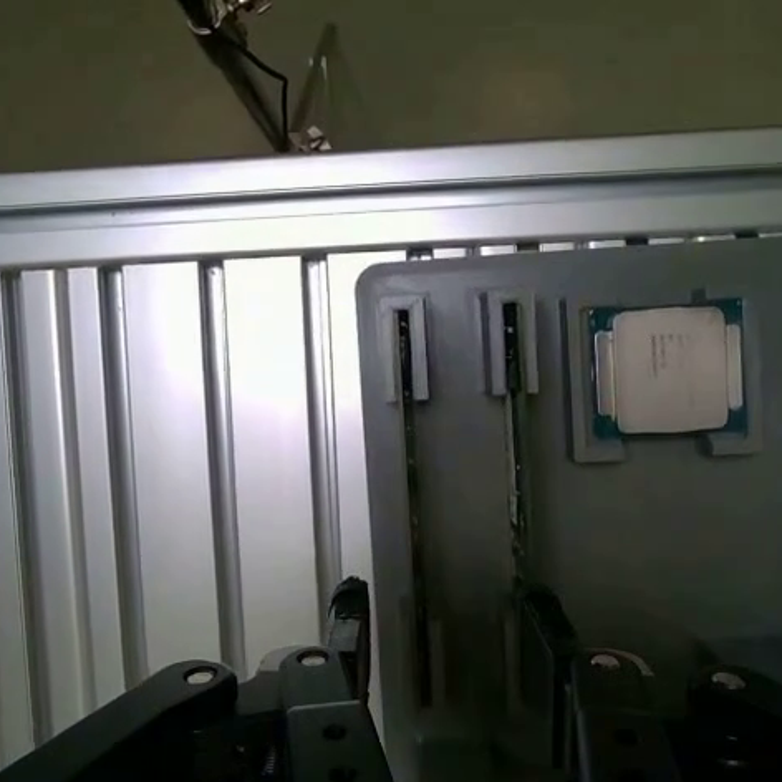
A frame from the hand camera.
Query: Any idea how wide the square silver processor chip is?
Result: ~0.049 m
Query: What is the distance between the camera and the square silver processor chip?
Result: ~0.219 m
